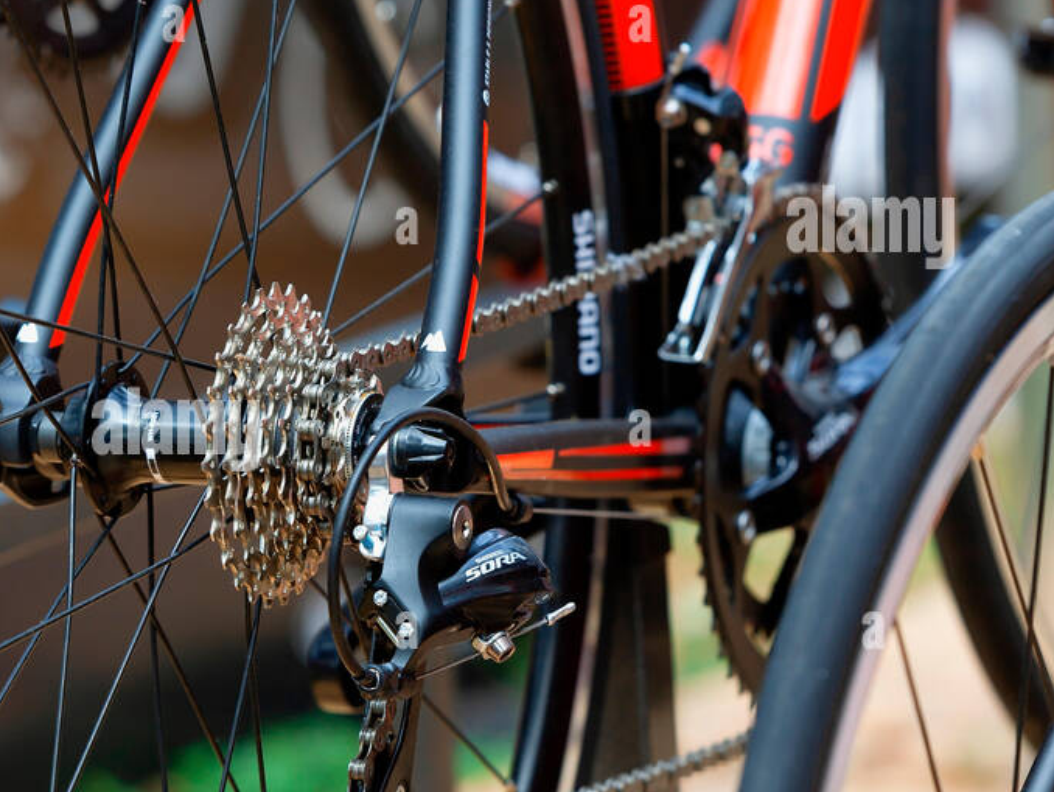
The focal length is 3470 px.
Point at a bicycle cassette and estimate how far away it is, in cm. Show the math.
Location: (282, 444)
Endpoints: (265, 601), (289, 285)
Apparent span = √((289 - 265)² + (601 - 285)²) = 317 px
Actual span ≈ 11.4 cm
Distance = focal length · actual span / apparent span = 3470 · 11.4 / 317 = 124.8 cm
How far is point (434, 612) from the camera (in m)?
1.187
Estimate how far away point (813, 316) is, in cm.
155.2
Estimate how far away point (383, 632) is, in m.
1.198
